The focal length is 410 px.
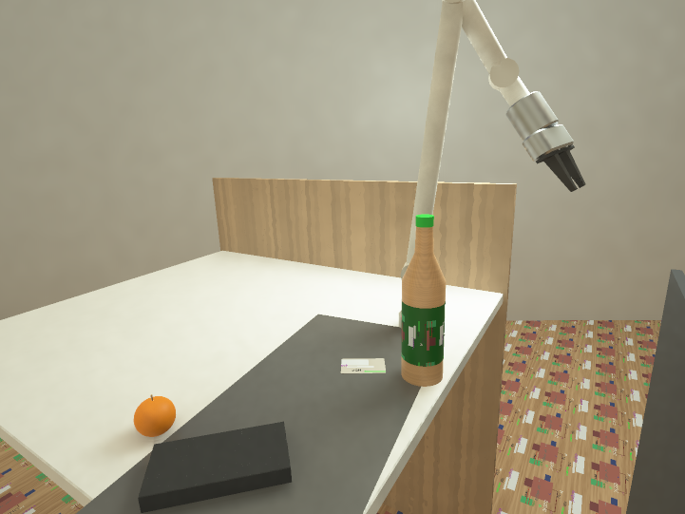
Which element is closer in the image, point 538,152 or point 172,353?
point 538,152

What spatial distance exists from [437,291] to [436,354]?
119 millimetres

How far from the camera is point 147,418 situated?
0.605 meters

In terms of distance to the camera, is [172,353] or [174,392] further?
[172,353]

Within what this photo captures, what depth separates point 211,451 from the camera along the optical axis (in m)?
0.562

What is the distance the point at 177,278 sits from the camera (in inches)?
54.11

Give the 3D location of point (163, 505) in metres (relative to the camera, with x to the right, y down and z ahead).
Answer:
(-0.219, 0.305, 0.503)

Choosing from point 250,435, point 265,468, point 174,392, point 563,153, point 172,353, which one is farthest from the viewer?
point 172,353

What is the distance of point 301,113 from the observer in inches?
110.06

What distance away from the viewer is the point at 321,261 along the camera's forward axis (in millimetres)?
1457

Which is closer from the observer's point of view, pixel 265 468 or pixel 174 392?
pixel 265 468

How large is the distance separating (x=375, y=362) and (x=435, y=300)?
205 mm

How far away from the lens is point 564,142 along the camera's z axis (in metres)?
0.788

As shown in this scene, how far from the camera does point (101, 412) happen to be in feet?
2.269

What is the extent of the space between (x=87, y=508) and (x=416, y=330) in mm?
521

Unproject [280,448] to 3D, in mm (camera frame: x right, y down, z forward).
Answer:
(-84, 263, 563)

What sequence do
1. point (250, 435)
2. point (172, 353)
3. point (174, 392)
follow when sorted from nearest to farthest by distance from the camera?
point (250, 435)
point (174, 392)
point (172, 353)

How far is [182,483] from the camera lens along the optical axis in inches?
20.13

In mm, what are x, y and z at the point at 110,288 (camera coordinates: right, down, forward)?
(-742, 101, 1304)

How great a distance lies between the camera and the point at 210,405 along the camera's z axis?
2.301 ft

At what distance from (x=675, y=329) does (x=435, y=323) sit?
0.522 metres

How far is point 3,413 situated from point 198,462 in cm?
41.8

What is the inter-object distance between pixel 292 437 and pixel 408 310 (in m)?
0.276
